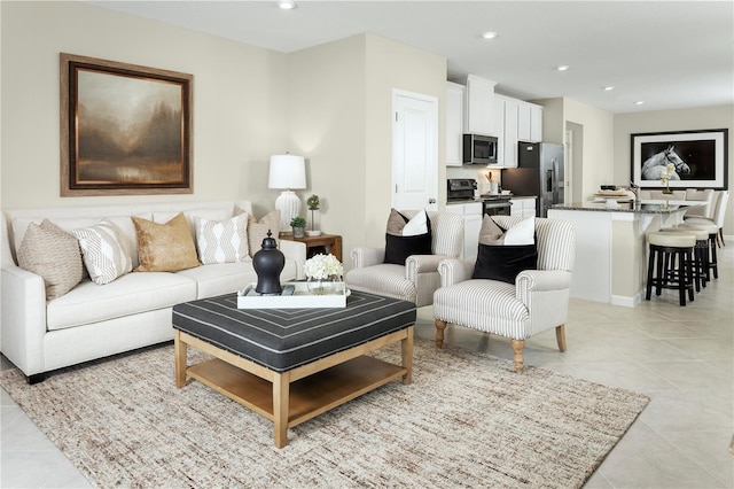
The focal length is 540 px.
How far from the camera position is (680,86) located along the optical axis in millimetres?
7789

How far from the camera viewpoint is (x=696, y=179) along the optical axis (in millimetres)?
10180

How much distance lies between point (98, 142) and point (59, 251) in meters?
1.26

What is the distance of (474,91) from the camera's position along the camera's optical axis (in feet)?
22.0

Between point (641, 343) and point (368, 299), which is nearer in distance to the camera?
point (368, 299)

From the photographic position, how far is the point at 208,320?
264 cm

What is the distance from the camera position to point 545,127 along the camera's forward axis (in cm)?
875

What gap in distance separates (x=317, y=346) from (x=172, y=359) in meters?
1.47

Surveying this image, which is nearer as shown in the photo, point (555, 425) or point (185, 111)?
point (555, 425)

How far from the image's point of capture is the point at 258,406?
240 centimetres

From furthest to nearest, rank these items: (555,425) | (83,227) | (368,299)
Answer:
(83,227), (368,299), (555,425)

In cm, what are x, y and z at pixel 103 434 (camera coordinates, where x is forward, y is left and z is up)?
(242, 119, -86)

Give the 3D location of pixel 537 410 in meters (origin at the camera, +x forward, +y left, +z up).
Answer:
(2.67, -0.85, -0.82)

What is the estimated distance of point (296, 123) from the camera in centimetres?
549

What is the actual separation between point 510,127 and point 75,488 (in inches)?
278

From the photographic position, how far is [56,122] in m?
3.92

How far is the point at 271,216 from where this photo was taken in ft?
15.3

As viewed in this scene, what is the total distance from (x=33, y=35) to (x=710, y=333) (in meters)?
5.38

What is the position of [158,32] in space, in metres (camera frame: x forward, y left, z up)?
(4.46, 1.73, 1.76)

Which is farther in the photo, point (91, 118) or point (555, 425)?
point (91, 118)

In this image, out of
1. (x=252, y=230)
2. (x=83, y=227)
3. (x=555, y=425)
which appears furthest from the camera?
(x=252, y=230)

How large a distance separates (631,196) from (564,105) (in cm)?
182

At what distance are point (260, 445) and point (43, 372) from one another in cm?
158
